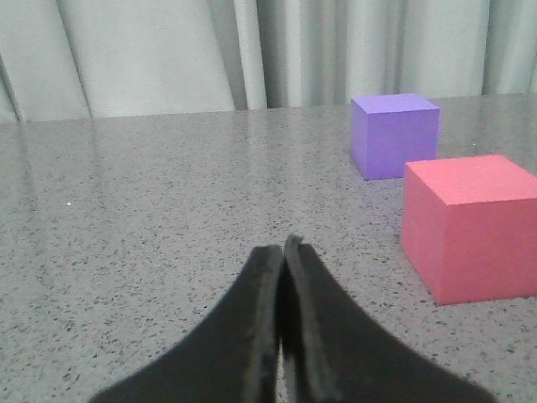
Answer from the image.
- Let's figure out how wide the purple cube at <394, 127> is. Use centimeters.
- It measures about 7.4 cm.
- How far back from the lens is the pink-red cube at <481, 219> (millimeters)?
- It's roughly 225 mm from the lens.
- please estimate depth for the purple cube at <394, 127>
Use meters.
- Maybe 0.381 m.
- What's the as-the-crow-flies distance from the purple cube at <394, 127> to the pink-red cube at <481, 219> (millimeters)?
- It's about 167 mm.
